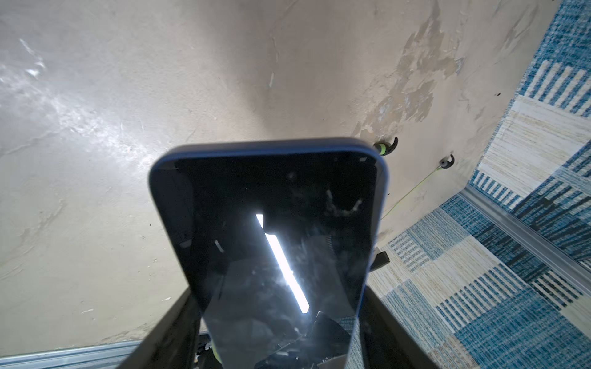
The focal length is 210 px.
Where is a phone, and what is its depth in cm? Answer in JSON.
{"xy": [269, 212], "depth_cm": 6.4}
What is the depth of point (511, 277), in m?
0.52
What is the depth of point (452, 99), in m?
0.27
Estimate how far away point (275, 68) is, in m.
0.14
